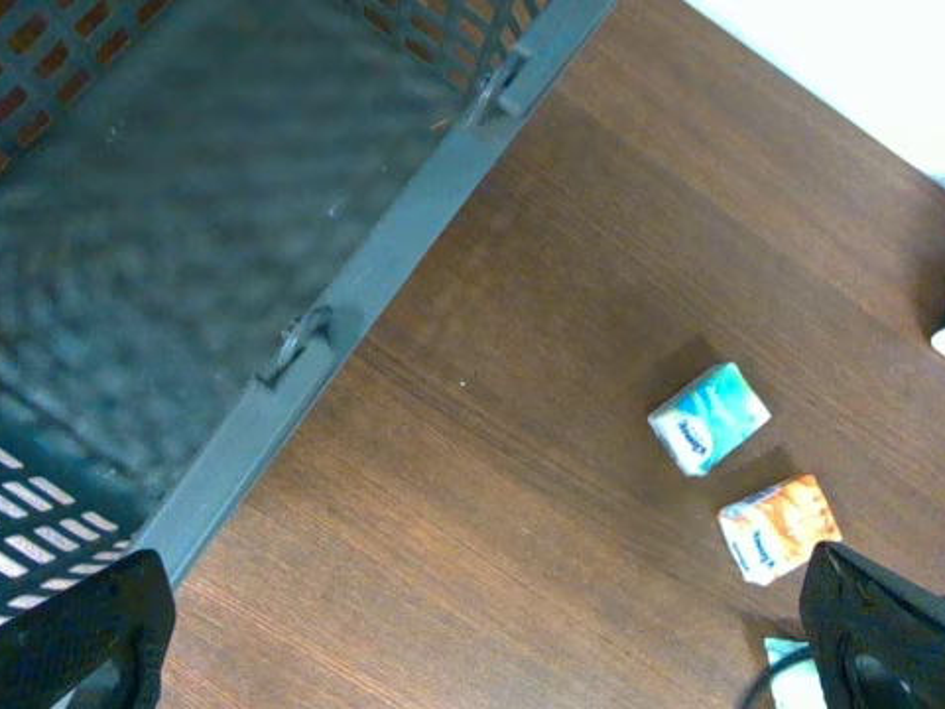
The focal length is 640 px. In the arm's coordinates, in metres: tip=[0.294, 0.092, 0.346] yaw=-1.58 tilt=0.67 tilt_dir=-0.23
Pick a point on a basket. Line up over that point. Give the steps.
Basket: at (168, 176)
Where the gripper would land: (401, 500)
Error right in the image ≈ -0.164 m
Error up in the image ≈ 0.212 m
Image right, in the arm's axes = (cos(yaw), sin(yaw)) = (cos(-1.58), sin(-1.58)) = (-0.009, -1.000)
Image up, in the arm's axes = (-sin(yaw), cos(yaw)) = (1.000, -0.009)
Move = error right × image right + error up × image up = -0.164 × (-0.009, -1.000) + 0.212 × (1.000, -0.009) = (0.213, 0.162) m
Target = tip + move = (0.294, 0.092) + (0.213, 0.162) = (0.507, 0.254) m
Distance to move = √(0.213² + 0.162²) = 0.268 m
Lined up already (within 0.02 m)? 0.268 ≥ 0.02, so no
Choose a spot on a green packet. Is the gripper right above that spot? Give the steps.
Green packet: at (715, 412)
Where the gripper would land: (401, 500)
Error right in the image ≈ 0.220 m
Error up in the image ≈ 0.064 m
Image right, in the arm's axes = (cos(yaw), sin(yaw)) = (cos(-1.58), sin(-1.58)) = (-0.009, -1.000)
Image up, in the arm's axes = (-sin(yaw), cos(yaw)) = (1.000, -0.009)
Move = error right × image right + error up × image up = 0.220 × (-0.009, -1.000) + 0.064 × (1.000, -0.009) = (0.062, -0.221) m
Target = tip + move = (0.294, 0.092) + (0.062, -0.221) = (0.356, -0.129) m
Distance to move = √(0.062² + (-0.221)²) = 0.230 m
Lined up (within 0.02 m)? 0.230 ≥ 0.02, so no
